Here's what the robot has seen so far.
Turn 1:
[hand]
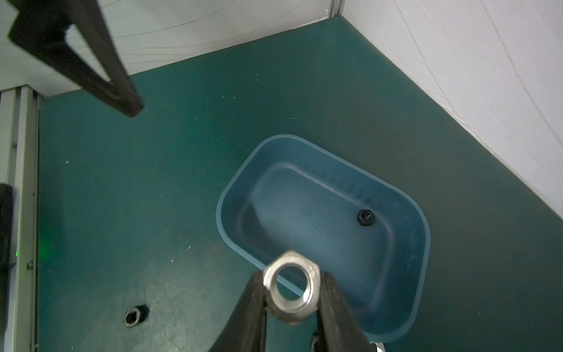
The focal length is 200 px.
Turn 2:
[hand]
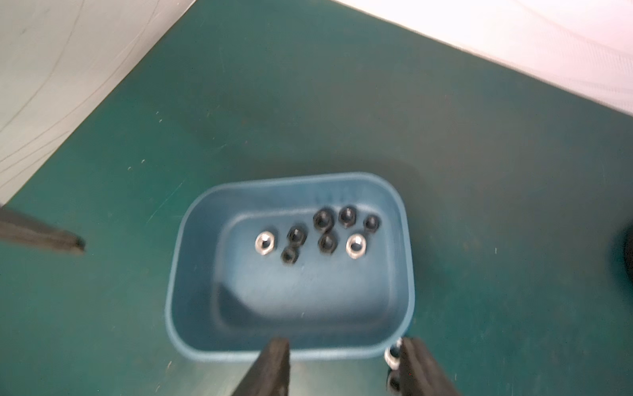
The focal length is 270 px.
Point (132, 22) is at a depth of 49.2cm.
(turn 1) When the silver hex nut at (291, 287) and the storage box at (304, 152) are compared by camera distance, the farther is the storage box.
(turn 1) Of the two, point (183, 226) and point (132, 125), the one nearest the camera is point (183, 226).
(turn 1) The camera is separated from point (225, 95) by 42.1cm.
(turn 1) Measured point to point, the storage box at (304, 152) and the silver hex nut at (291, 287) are 17.8cm apart.
